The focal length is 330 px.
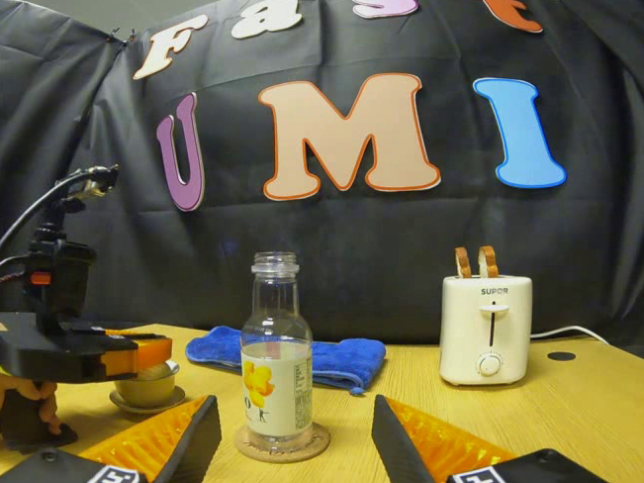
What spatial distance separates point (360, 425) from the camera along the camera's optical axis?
0.30 metres

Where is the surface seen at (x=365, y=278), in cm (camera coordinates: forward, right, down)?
(64.2, 9.1, 8.6)

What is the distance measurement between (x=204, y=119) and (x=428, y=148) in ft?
1.88

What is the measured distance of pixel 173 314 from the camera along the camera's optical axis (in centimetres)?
77.2

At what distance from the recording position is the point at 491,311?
13.89 inches

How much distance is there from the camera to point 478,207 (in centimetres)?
57.7

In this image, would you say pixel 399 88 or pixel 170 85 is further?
pixel 170 85

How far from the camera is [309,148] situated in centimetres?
66.5

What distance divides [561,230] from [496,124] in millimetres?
284

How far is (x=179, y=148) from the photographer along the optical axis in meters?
0.73

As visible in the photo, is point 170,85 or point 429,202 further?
point 170,85

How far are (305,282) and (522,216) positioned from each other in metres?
0.49

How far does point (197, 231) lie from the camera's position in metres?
0.75

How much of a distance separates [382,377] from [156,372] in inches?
13.35

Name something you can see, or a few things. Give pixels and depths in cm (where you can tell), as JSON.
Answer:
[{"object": "wooden table", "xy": [620, 415]}, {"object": "teacup", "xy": [143, 390], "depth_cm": 27.9}, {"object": "bottle", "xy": [277, 367], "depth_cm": 23.5}, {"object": "white toaster", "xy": [487, 329], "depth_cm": 36.0}]

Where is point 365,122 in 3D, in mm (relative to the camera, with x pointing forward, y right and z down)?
(631, 95, -292)

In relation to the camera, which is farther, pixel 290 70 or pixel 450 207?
pixel 290 70

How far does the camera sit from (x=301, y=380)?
0.796ft
